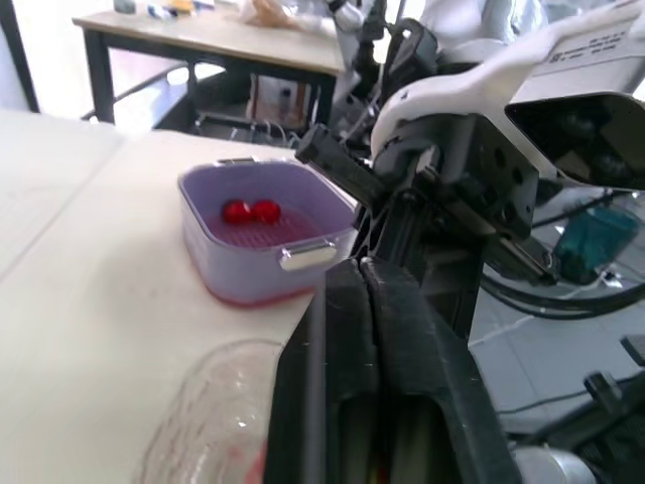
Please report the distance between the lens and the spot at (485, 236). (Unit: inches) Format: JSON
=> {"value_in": 5.1}
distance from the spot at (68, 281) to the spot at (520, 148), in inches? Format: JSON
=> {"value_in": 14.2}
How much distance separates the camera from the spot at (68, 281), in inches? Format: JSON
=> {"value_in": 13.4}
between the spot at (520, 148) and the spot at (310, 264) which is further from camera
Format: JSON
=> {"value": "spot at (310, 264)"}
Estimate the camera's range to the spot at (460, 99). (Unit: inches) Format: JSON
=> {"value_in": 4.9}
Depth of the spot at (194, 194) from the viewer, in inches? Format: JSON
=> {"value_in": 15.5}
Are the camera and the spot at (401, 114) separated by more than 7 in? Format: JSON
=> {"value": false}
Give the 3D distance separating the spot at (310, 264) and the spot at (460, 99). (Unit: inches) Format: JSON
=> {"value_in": 9.6}
